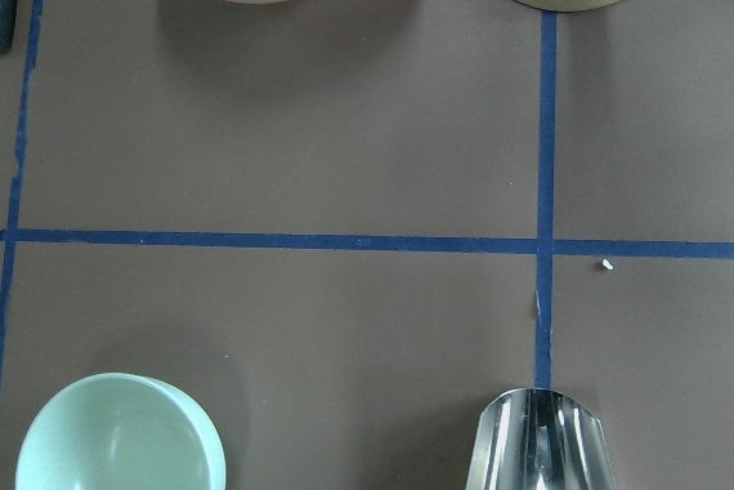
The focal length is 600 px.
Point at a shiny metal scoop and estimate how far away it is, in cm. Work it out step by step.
Pixel: (542, 489)
Edge pixels: (470, 467), (611, 467)
Size in pixels = 611 - 470 = 141 px
Real size ~ 8.2 cm
Distance from the camera = focal length * real size / size in pixels = 600 * 8.2 / 141 = 34.9 cm
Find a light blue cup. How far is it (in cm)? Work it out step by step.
Pixel: (121, 463)
Edge pixels: (18, 459), (224, 459)
Size in pixels = 224 - 18 = 206 px
Real size ~ 12.7 cm
Distance from the camera = focal length * real size / size in pixels = 600 * 12.7 / 206 = 37.0 cm
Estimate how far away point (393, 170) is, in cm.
40.6
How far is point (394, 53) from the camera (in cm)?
41.5
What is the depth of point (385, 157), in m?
0.408
